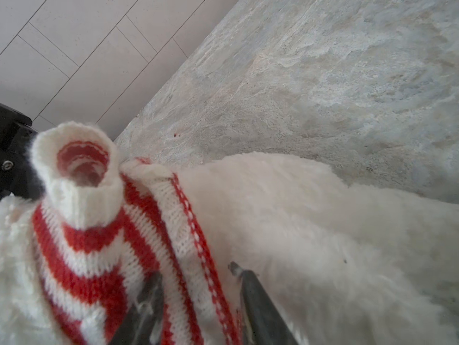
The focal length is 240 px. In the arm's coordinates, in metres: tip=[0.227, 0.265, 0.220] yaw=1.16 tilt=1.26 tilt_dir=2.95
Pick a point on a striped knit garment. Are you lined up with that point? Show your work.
Striped knit garment: pixel (100, 253)
Where the gripper would land if it went straight down: (194, 286)
Offset right in the image ≈ -0.014 m
Offset up in the image ≈ 0.004 m
Image right, in the arm's axes = (cos(yaw), sin(yaw)) = (cos(1.16), sin(1.16)) = (0.399, 0.917)
Image up, in the arm's axes = (-sin(yaw), cos(yaw)) = (-0.917, 0.399)
Move = offset right * image right + offset up * image up = -0.014 * (0.399, 0.917) + 0.004 * (-0.917, 0.399) = (-0.009, -0.011) m
Target = tip + move = (0.227, 0.265) + (-0.009, -0.011) = (0.218, 0.254) m
Distance to move = sqrt((-0.009)^2 + (-0.011)^2) = 0.014 m
Lined up (within 0.02 m)? 0.014 < 0.02, so yes
